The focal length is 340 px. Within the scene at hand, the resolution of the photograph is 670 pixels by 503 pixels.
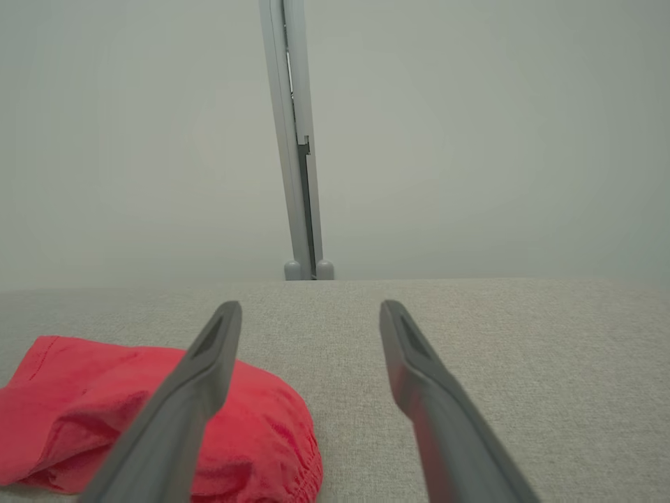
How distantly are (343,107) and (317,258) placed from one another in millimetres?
313

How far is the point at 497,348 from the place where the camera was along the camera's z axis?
312 mm

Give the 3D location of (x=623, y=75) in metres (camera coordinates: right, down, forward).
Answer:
(0.464, -0.282, 0.597)

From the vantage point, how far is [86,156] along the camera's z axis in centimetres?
70.7

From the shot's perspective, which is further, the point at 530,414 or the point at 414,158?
the point at 414,158

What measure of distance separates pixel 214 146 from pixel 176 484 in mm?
712

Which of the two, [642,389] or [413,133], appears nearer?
[642,389]

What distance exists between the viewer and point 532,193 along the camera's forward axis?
690 mm

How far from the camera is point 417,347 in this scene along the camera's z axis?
3.36 inches

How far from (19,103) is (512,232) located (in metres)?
1.042

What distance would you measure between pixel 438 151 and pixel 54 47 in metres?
0.748

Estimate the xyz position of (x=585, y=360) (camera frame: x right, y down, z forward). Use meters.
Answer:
(0.210, 0.092, 0.296)

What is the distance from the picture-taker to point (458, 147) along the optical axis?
2.170 ft

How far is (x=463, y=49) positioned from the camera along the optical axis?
59.6 centimetres

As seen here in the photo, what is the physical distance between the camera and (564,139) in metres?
0.644

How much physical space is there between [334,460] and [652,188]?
2.556 feet

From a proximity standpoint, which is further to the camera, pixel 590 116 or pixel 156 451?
pixel 590 116

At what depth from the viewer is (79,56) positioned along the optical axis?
62.4 cm

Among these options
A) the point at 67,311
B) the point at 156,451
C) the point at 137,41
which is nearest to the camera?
the point at 156,451

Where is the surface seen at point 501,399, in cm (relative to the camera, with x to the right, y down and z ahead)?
(12.4, 11.1, 25.9)

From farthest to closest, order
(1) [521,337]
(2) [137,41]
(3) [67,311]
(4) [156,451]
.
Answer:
(2) [137,41], (3) [67,311], (1) [521,337], (4) [156,451]

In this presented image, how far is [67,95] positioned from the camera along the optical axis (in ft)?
2.150

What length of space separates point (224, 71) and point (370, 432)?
2.100 feet
